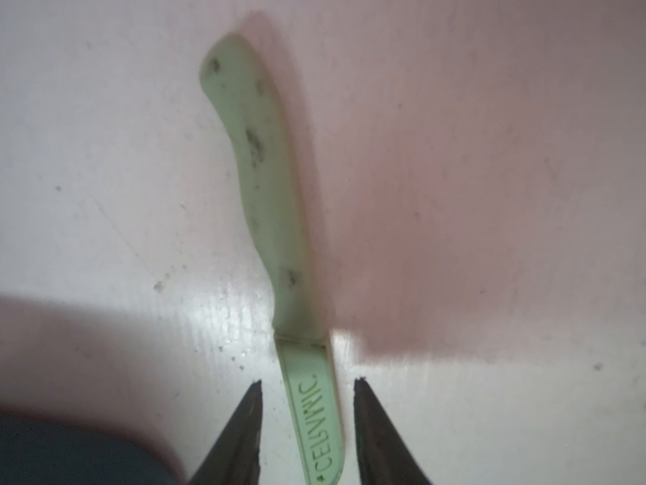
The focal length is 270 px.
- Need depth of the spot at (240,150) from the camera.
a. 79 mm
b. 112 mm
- a
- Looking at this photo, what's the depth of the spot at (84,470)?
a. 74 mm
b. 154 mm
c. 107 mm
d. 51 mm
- c
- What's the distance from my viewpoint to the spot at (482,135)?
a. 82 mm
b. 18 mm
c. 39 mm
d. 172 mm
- a
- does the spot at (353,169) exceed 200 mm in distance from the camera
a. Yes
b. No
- b
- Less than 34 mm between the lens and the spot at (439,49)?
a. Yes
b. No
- b
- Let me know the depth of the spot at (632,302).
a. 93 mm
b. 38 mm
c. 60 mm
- a
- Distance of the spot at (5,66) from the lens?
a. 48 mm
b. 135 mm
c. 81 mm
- c
